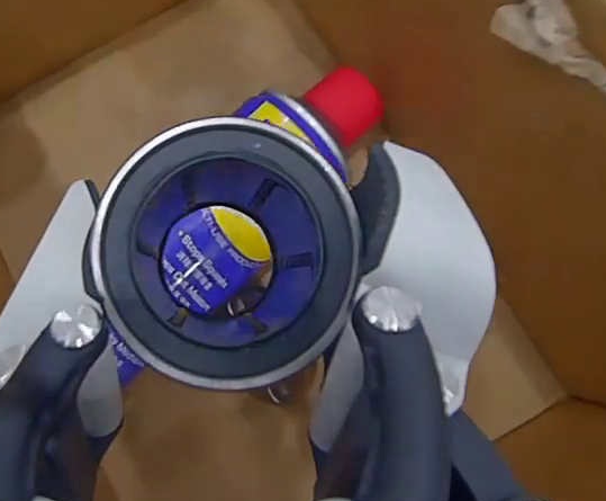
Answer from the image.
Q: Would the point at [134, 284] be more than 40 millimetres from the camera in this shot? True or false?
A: True
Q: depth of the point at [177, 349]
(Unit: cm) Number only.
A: 9.2
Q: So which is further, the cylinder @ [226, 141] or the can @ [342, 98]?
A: can
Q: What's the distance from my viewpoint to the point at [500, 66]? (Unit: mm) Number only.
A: 190
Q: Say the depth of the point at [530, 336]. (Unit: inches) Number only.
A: 11.4
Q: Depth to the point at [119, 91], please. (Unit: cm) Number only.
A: 29.4
